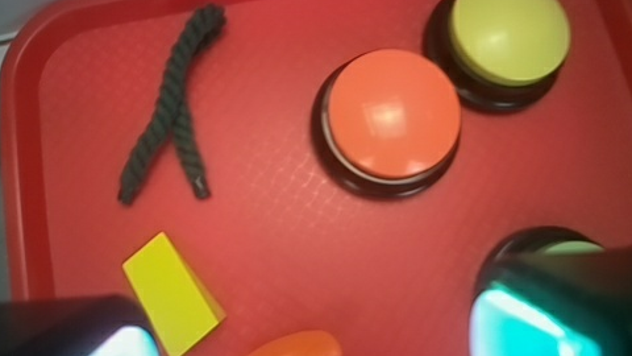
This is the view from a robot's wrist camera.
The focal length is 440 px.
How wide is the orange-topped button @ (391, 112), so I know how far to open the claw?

For the orange-topped button @ (391, 112), the width is 7.1 centimetres.

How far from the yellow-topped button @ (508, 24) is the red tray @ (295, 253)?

The real-world distance between the red tray @ (295, 253) and the yellow-topped button @ (508, 24) is approximately 17.7 centimetres.

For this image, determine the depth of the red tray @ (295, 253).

Looking through the camera, the red tray @ (295, 253) is about 24.6 centimetres away.

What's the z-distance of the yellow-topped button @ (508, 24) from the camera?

The distance from the camera to the yellow-topped button @ (508, 24) comes out to 24.2 centimetres.

